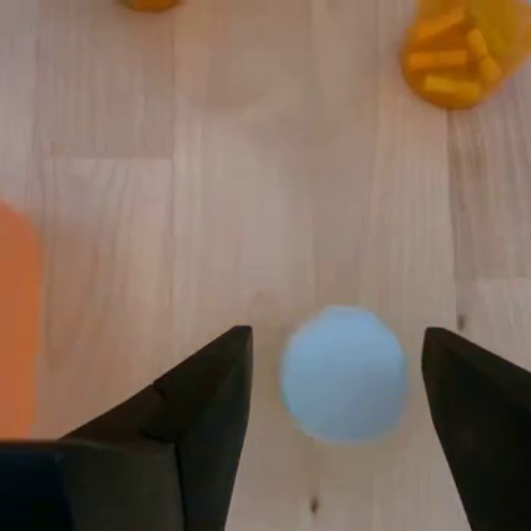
Which half of the photo should I crop off to remove the bottle at pixel [472, 37], left or right?
right
Measuring the bottle at pixel [472, 37]'s sideways offset from the gripper along the camera's left-to-right axis, is it positive or negative?
positive
